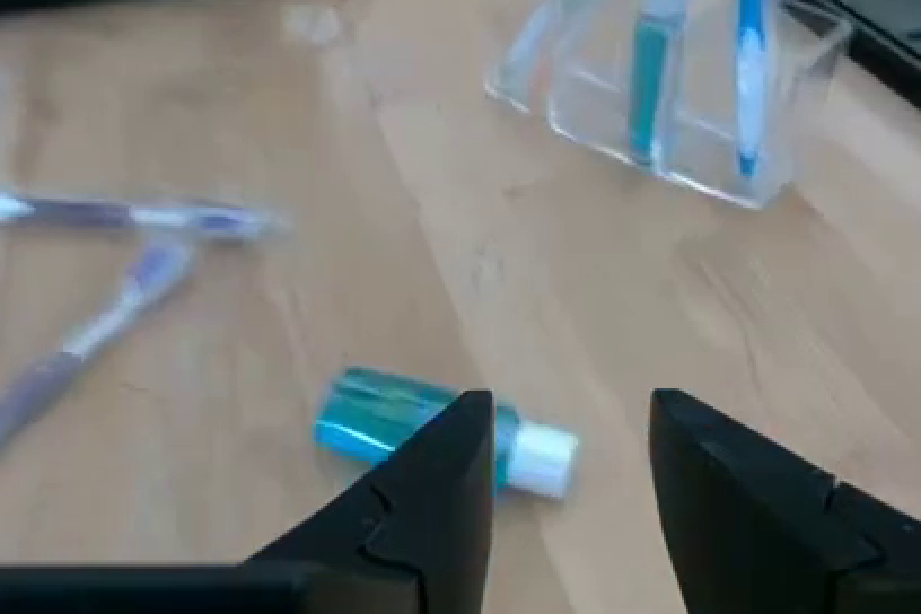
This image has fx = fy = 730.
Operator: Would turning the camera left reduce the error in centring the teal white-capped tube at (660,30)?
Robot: No.
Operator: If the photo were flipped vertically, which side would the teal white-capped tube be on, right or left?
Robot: Right.
